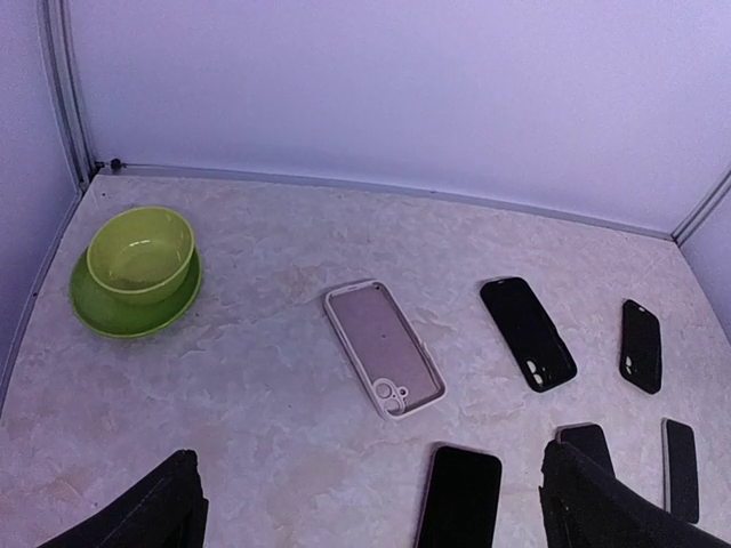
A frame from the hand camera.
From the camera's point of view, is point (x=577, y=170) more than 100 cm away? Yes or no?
no
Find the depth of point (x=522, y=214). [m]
approx. 0.62 m
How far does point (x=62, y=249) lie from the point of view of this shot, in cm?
approx. 39 cm
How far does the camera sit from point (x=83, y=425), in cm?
approx. 28 cm
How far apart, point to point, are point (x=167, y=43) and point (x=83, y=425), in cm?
approx. 43 cm
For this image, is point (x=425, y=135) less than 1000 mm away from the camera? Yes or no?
yes
